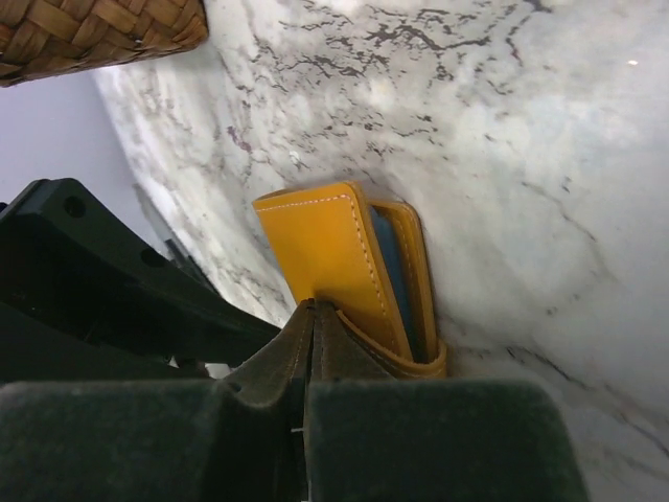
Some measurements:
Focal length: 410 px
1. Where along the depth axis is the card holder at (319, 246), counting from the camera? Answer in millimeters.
The depth is 127mm.
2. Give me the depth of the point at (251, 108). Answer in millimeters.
Maybe 166mm.
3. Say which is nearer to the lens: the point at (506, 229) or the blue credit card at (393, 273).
The nearer one is the point at (506, 229).
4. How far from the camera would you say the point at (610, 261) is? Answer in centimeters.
Around 6.9cm.
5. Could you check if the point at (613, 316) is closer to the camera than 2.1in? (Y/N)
N
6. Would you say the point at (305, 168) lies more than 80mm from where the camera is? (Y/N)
Y
